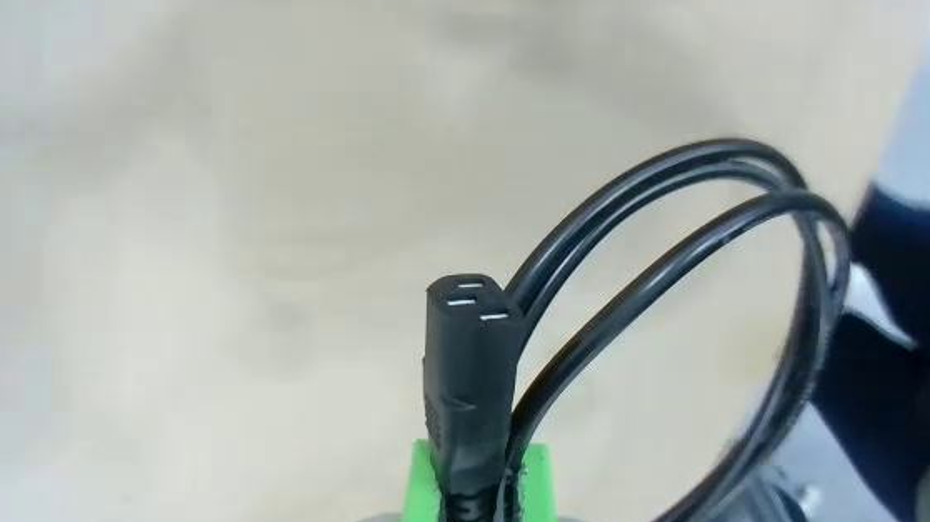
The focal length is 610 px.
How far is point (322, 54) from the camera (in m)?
0.257
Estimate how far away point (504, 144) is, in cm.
29.2
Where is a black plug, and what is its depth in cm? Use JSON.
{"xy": [474, 342], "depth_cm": 11.1}
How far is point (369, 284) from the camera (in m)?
0.313
